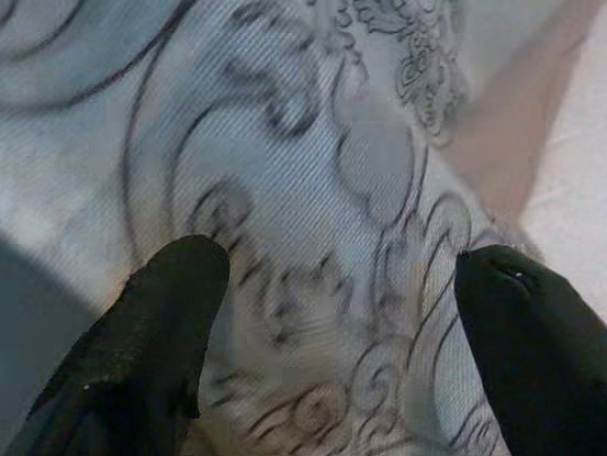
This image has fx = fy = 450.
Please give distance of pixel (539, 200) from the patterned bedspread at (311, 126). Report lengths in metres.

0.392 m

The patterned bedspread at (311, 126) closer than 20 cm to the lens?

yes

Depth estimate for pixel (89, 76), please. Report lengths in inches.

4.0 in

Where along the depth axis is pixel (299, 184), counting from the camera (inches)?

4.6 in

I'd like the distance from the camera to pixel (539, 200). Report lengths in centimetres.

43.3 cm

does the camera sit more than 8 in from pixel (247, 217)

no

